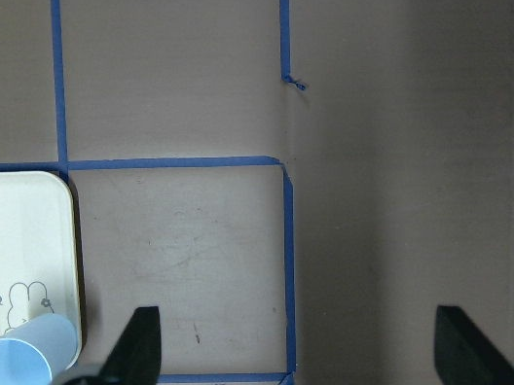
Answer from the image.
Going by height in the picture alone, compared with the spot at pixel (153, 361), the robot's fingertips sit higher.
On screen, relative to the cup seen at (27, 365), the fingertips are higher.
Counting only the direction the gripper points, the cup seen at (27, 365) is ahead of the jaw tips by 29.1 centimetres.
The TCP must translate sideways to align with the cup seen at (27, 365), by 26.7 centimetres to the left.
